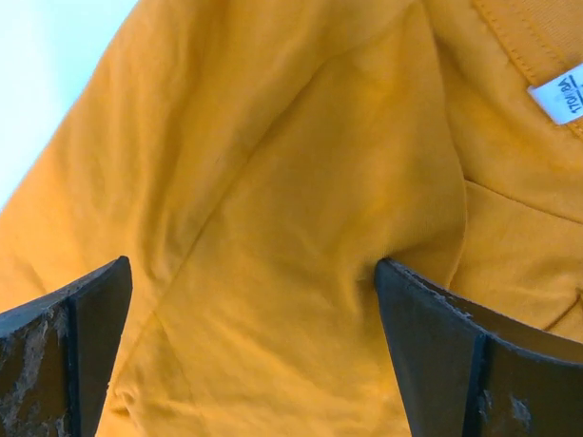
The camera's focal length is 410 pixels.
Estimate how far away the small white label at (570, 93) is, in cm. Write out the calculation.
Real size ≈ 1.3 cm
Opposite edges: (562, 74), (581, 116)
Size in pixels = sqrt((581 - 562)^2 + (116 - 74)^2) = 46 px
Distance from the camera = focal length * real size / size in pixels = 410 * 1.3 / 46 = 11.6 cm
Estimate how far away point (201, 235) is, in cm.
15.7
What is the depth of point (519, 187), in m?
0.131
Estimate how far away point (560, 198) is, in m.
0.128
